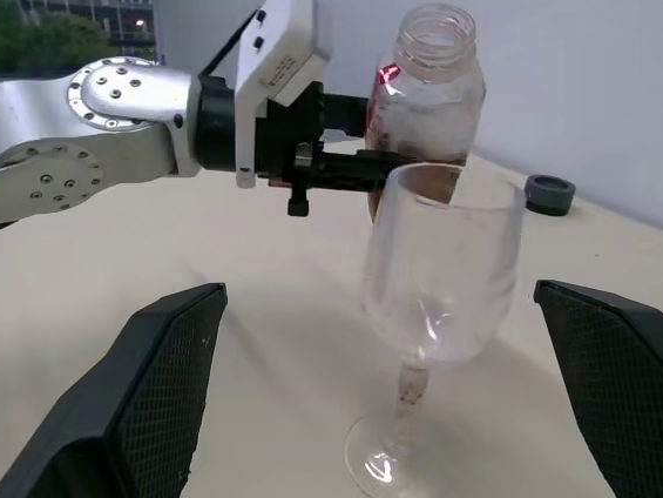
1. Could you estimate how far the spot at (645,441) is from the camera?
2.6in
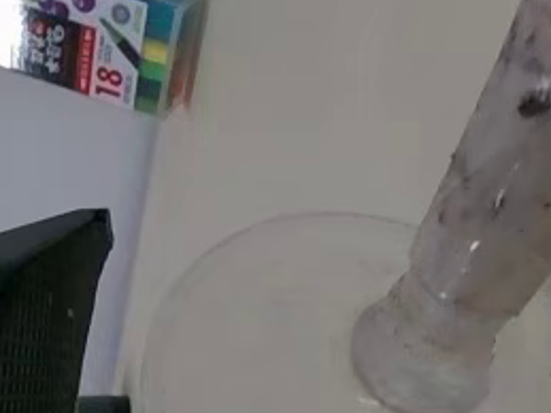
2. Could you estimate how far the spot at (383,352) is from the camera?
4.9in
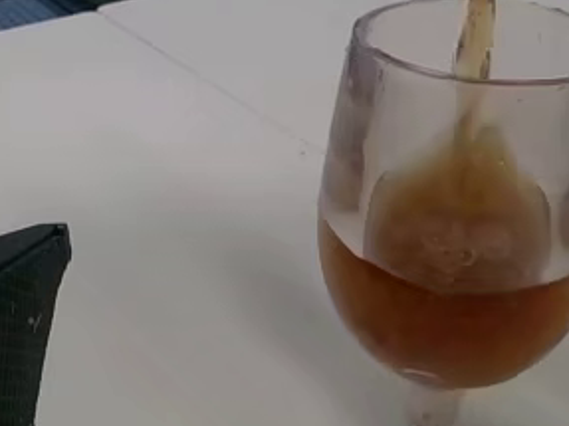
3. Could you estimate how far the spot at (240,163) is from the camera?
18.3in
